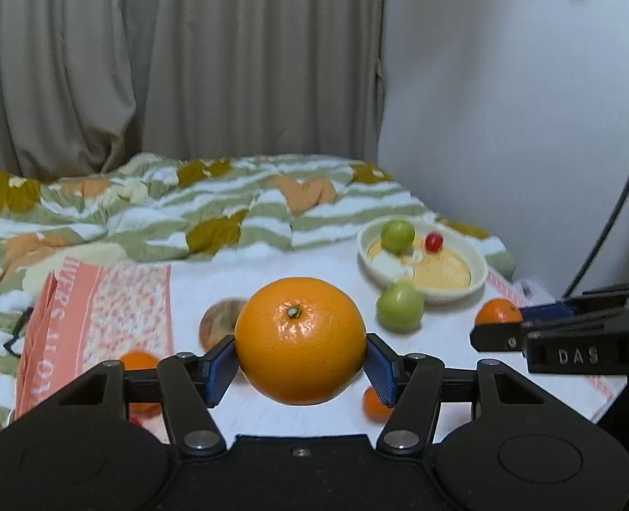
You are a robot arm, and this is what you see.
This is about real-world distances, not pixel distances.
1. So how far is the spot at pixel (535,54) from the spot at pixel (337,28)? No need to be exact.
around 93 cm
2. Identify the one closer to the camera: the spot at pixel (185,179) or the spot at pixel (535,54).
the spot at pixel (535,54)
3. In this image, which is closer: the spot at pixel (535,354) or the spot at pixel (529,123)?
the spot at pixel (535,354)
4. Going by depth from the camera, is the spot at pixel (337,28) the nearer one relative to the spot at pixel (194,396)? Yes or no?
no
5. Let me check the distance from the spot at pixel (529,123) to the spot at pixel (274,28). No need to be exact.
around 108 cm
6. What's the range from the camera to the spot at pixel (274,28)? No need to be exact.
around 122 cm
